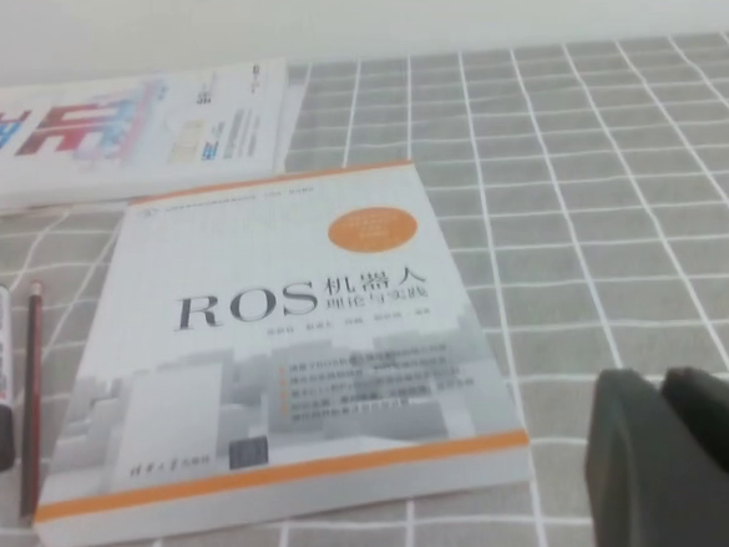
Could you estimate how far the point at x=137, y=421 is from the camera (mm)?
315

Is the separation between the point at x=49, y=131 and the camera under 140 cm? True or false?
True.

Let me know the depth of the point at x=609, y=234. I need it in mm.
449

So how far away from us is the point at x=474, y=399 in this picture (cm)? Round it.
31

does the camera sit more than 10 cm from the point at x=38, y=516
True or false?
True.

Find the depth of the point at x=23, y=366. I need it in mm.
388

